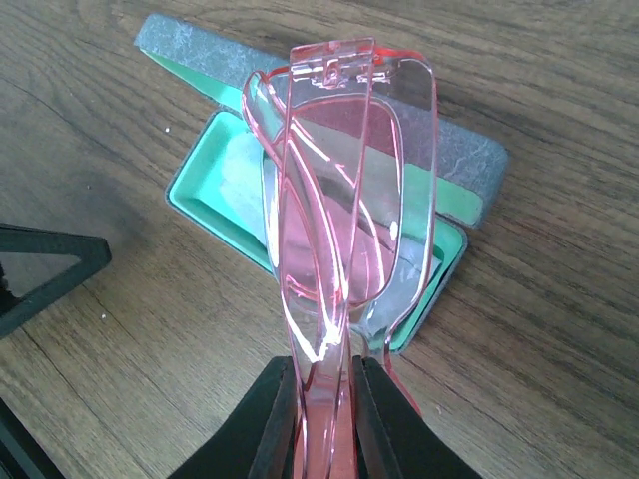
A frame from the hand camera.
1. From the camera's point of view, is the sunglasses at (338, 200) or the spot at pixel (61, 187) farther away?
the spot at pixel (61, 187)
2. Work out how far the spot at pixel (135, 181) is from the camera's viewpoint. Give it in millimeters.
261 mm
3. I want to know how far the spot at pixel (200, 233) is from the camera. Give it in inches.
9.3 in
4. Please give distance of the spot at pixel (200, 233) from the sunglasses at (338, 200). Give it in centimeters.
16.6 cm
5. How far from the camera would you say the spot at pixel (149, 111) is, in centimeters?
26.9 cm
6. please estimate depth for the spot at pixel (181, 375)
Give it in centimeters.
22.3 cm
